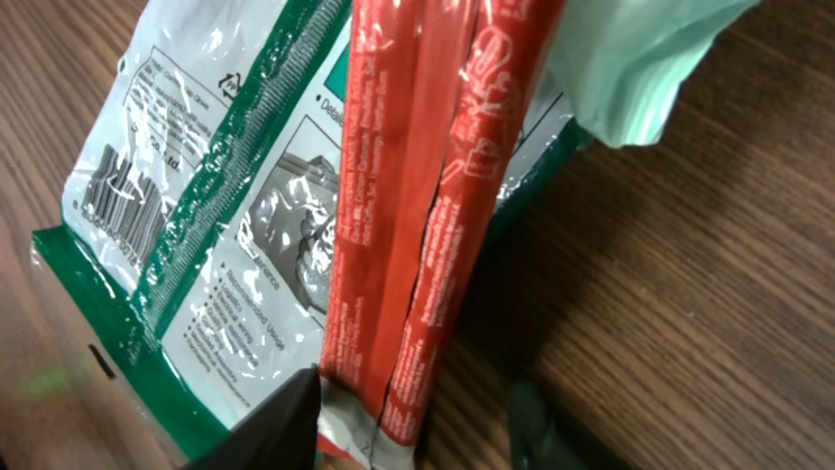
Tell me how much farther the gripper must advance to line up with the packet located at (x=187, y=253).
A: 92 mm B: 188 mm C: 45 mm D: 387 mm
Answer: C
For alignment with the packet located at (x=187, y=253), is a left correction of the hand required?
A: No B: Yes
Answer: B
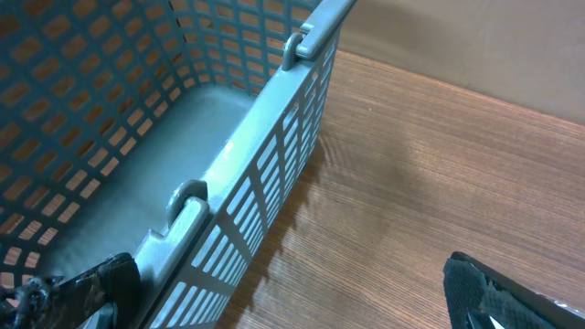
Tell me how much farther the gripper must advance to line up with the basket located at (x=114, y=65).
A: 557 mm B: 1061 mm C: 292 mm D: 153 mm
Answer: C
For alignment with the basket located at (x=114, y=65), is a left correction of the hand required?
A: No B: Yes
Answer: B
